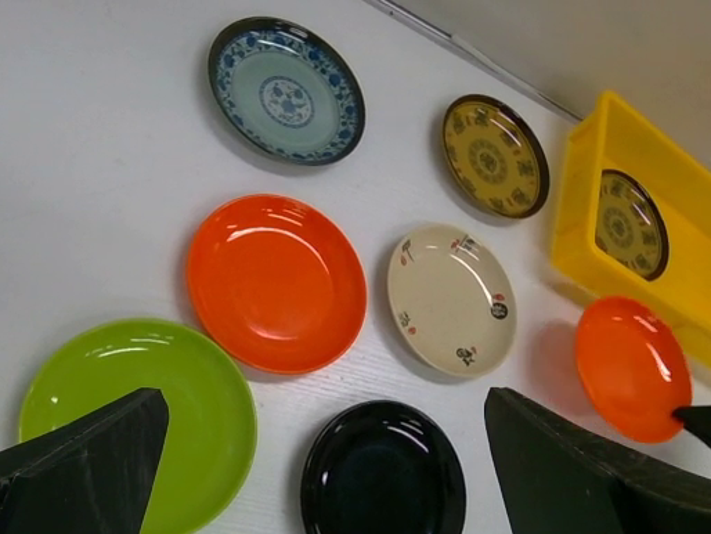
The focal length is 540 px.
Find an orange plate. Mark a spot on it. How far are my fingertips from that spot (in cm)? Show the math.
Where the fingertips would meet: pixel (322, 398), depth ≈ 14.9 cm
Orange plate: pixel (277, 287), depth ≈ 44.0 cm
Ahead = object depth − fingertip depth = 44.0 − 14.9 = 29.1 cm
Right of the fingertips ≈ -4.8 cm
Down from the fingertips ≈ -5.9 cm
Straight-line distance = √(ahead² + right² + down²) = √(29.1² + (-4.8)² + (-5.9)²) = 30.1 cm
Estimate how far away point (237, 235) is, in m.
0.434
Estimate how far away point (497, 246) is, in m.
0.574
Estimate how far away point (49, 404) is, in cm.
34.1
